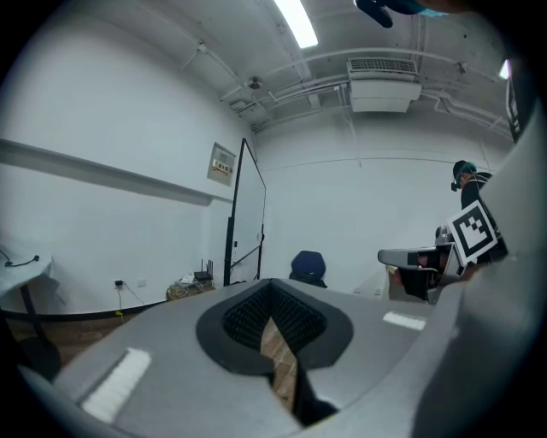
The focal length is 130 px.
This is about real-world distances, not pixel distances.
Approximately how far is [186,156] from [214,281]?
5.484ft

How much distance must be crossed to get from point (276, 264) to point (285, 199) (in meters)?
1.071

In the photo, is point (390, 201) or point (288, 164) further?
point (288, 164)

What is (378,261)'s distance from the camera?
1384 mm

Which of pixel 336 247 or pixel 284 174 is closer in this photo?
pixel 336 247

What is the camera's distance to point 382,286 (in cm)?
130.3

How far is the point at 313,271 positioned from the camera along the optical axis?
1.556 meters

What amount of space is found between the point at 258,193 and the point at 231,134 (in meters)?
1.232

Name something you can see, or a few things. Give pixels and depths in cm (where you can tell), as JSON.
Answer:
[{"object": "fluorescent ceiling light", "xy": [295, 21]}, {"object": "small notice", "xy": [223, 163], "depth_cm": 181.5}, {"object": "whiteboard", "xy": [249, 215], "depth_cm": 115.6}]

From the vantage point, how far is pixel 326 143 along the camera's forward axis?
185.2cm

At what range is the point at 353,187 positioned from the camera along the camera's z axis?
1.633 metres

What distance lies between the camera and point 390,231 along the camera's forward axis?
1.353 m

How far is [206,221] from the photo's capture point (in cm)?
172.1

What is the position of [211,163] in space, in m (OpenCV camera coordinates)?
(-0.854, -0.752, 1.625)

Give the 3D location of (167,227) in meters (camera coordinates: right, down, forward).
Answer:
(-1.182, 0.106, 1.220)

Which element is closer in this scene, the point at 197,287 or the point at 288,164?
the point at 197,287

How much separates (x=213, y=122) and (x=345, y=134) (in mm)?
2042

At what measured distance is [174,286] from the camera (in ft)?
3.968
